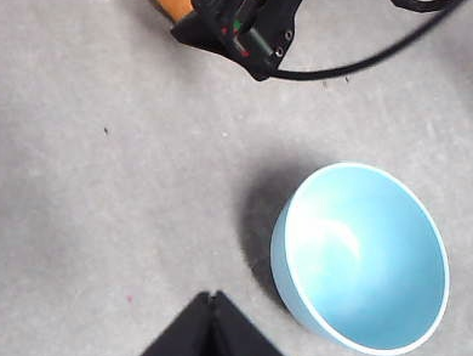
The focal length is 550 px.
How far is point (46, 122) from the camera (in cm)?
34.9
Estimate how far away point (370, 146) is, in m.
0.448
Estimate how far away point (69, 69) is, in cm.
36.8
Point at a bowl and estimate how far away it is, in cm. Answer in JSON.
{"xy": [359, 253], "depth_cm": 39.4}
